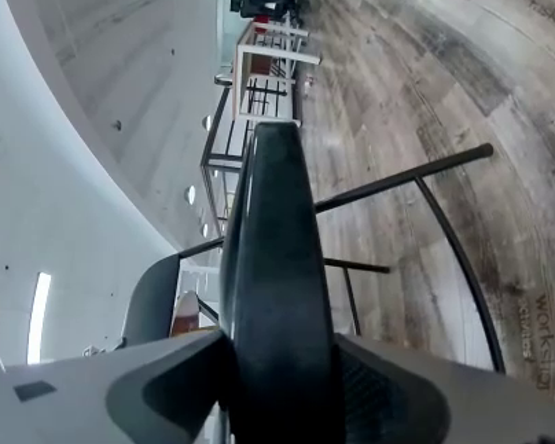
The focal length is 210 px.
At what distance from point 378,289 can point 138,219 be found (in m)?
3.762

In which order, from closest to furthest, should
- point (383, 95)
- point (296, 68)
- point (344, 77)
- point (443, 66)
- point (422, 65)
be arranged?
point (443, 66), point (422, 65), point (383, 95), point (344, 77), point (296, 68)

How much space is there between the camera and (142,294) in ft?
1.547

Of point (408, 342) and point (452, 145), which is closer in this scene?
point (452, 145)

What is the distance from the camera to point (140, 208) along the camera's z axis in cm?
288.2

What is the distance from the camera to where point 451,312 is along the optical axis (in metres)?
0.354

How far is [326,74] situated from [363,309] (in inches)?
63.08

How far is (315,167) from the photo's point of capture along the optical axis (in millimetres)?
1481

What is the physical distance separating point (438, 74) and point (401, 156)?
26.5cm

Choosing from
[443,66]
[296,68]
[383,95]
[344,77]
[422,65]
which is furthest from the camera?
[296,68]

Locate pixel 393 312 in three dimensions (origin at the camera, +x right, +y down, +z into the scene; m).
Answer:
(0.349, 0.270, 0.540)

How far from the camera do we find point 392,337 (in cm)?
52.2

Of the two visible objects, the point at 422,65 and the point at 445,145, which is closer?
the point at 445,145

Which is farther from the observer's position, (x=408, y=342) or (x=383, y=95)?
(x=383, y=95)

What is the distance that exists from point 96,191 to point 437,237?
3.595 meters

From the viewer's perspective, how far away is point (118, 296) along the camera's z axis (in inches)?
164.15

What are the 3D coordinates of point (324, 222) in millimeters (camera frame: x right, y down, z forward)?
(278, -1, 1193)

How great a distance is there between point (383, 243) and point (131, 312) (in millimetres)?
785

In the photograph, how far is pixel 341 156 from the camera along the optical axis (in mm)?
1046

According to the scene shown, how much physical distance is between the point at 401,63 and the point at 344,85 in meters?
0.544

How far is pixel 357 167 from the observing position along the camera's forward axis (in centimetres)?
85.9

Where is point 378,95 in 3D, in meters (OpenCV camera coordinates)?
(0.404, -0.513, 0.716)

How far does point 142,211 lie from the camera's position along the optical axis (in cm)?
293.7
